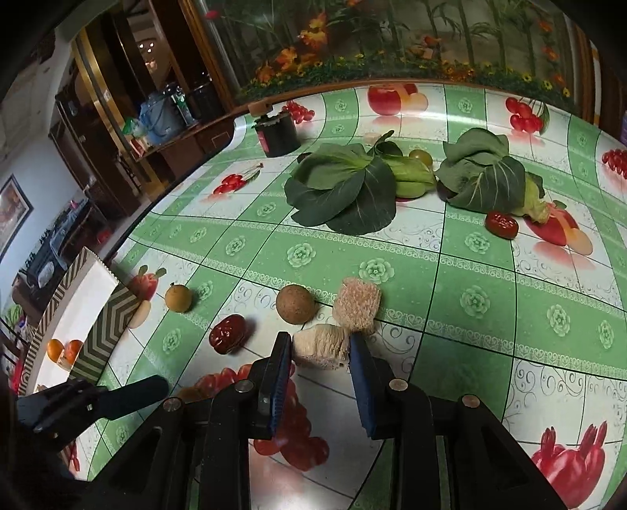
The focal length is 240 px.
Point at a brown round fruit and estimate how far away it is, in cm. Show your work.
Pixel: (294, 301)
Edge pixels: (280, 290), (309, 319)
Apparent size = sqrt((309 - 280)^2 + (319 - 290)^2) = 41 px
Physical size ≈ 2.4 cm
Depth = focal length * physical size / apparent size = 240 * 2.4 / 41 = 14.0 cm
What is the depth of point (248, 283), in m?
0.180
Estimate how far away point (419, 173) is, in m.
0.176
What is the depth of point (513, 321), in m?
0.108
